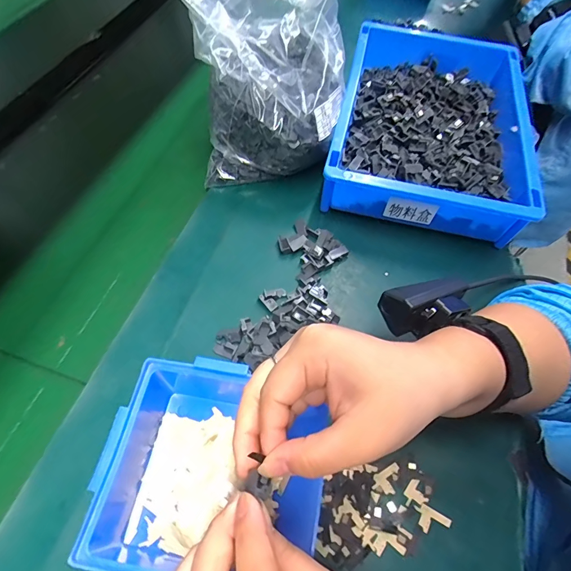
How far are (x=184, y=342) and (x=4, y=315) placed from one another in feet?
0.595

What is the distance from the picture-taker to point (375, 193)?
1.203 ft

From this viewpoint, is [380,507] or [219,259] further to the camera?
[219,259]

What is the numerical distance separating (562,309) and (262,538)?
26.2 cm

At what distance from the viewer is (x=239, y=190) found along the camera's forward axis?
438mm

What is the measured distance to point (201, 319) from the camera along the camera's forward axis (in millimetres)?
352

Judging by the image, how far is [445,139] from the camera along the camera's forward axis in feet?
1.456

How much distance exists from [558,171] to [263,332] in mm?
650

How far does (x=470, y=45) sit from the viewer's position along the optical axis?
0.484m

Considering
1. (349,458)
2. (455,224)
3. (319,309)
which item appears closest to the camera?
(349,458)

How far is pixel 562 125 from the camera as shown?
597 millimetres

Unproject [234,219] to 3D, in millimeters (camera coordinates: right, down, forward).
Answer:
(-58, -74, 418)

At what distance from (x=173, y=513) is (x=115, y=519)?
0.041 metres

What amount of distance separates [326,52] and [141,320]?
332 millimetres

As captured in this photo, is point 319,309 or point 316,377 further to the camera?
point 319,309

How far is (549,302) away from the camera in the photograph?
0.932 ft

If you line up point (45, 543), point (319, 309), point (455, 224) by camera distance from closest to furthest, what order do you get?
point (45, 543) → point (319, 309) → point (455, 224)

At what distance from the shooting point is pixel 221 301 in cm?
37.0

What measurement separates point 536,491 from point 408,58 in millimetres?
569

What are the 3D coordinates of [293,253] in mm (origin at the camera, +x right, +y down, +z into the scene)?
(9, -34, 390)

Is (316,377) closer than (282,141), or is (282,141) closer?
(316,377)

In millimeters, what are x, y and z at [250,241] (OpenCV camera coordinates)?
(-38, -49, 408)

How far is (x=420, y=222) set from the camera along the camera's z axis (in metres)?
0.395
